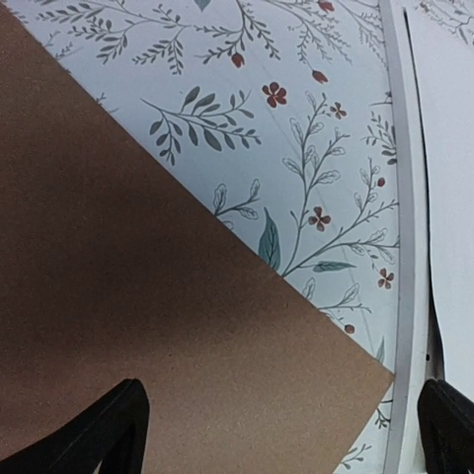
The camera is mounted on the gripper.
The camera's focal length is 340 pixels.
In 3D, how far are the fingertips from the brown backing board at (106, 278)? No need to be exact. Tell me briefly.
I'd put it at 99 mm.

